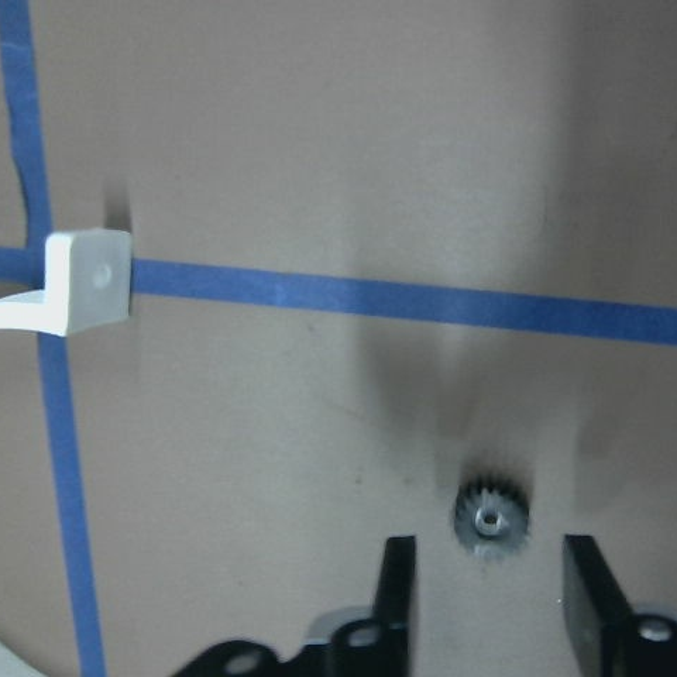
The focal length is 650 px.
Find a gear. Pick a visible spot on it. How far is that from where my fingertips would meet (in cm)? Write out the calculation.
Where the fingertips would meet: at (488, 575), depth ≈ 16.0 cm
Gear: at (492, 507), depth ≈ 18.9 cm
Forward = object depth − fingertip depth = 18.9 − 16.0 = 2.9 cm
Right of the fingertips ≈ 0.3 cm
Down from the fingertips ≈ -0.9 cm
Total distance = √(forward² + right² + down²) = √(2.9² + 0.3² + (-0.9)²) = 3.1 cm
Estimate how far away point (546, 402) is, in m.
0.180
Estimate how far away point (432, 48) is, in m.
0.159
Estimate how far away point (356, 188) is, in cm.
17.0
